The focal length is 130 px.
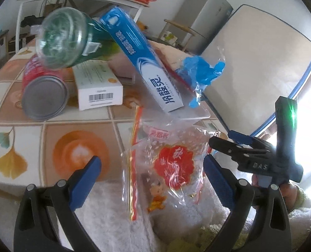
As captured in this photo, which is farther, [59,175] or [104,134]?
[104,134]

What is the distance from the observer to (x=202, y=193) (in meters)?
0.184

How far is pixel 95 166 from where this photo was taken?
3.64 inches

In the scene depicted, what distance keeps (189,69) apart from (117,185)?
202 millimetres

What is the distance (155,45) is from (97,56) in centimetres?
13.8

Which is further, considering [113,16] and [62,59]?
[113,16]

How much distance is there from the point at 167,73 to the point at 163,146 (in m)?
0.131

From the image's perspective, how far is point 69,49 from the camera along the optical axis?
90 mm

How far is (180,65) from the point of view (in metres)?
0.219

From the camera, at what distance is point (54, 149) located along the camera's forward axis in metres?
0.120

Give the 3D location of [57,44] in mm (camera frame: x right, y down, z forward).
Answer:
(-100, -83, 81)

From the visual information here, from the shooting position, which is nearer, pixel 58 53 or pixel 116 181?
pixel 58 53

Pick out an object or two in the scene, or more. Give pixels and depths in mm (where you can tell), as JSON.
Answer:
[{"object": "tabletop", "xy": [47, 139], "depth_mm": 121}, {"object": "clear snack bag", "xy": [164, 165]}]

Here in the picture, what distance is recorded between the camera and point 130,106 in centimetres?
23.2

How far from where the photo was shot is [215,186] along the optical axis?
0.082 meters

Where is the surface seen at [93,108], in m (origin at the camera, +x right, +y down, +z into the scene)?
(-0.100, -0.028, 0.190)

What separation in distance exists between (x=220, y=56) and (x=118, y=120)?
6.548ft

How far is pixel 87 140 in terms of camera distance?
5.94 inches
